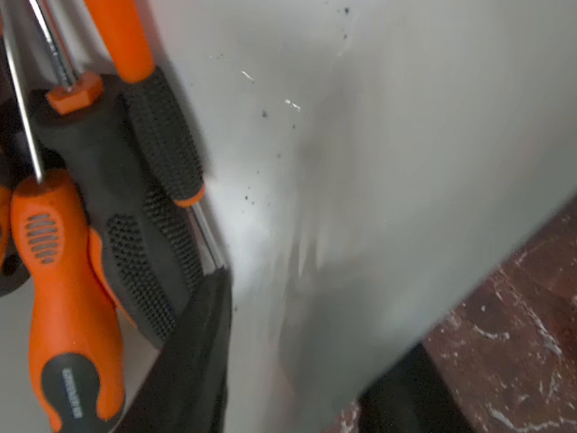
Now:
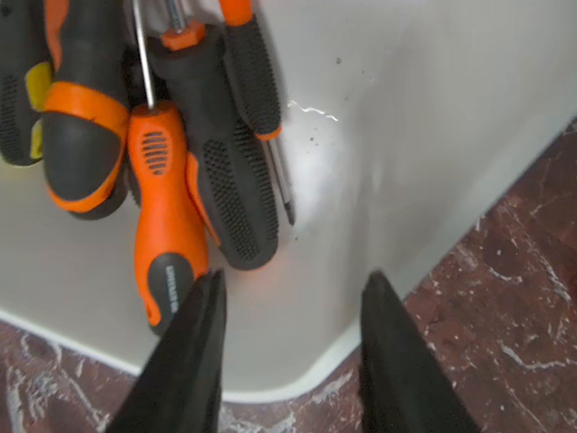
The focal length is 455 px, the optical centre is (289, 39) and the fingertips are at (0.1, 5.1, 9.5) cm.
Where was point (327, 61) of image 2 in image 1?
[252, 113]
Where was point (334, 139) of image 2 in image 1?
[271, 199]
